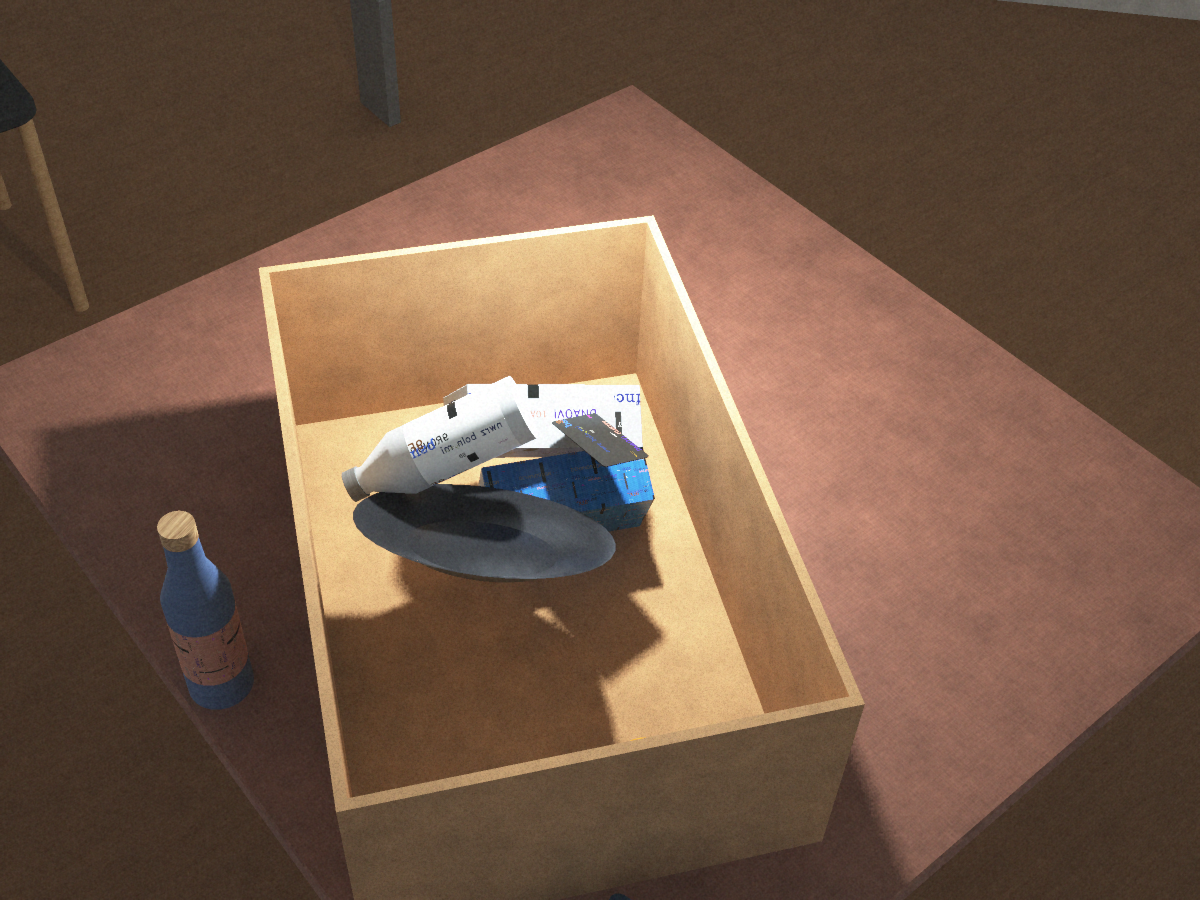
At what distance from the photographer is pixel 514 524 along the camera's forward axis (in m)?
1.34

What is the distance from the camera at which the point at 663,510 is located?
1503 millimetres

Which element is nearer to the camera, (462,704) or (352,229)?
(462,704)

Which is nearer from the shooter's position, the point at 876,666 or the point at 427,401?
the point at 876,666

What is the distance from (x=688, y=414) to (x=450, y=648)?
1.074 ft

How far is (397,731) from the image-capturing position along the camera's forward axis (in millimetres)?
1316

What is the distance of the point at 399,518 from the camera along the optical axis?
1299mm

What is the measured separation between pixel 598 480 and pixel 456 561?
21.5 centimetres

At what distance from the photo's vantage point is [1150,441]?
8.711 ft

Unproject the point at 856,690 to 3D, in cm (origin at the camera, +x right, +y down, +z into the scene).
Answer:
(19.6, 18.4, 110.6)

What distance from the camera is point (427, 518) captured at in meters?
1.32

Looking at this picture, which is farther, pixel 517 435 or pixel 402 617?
pixel 402 617

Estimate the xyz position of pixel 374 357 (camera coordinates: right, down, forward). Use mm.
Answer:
(-237, -97, 1522)

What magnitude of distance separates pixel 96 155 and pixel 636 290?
1.99 meters

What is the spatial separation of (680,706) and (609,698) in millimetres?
66

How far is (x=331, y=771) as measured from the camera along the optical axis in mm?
1044

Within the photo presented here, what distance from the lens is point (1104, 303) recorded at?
9.545ft

